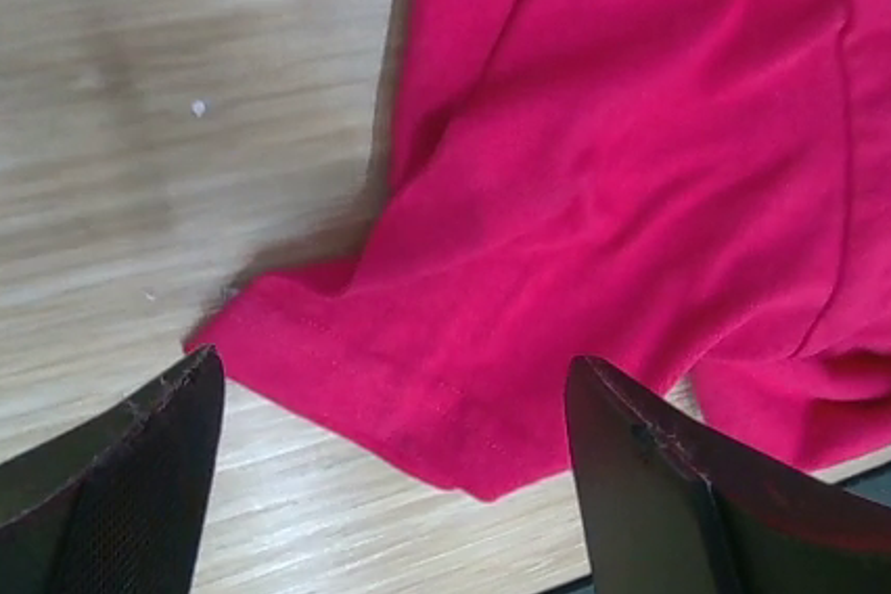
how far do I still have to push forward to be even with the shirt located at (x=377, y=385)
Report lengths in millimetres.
29 mm forward.

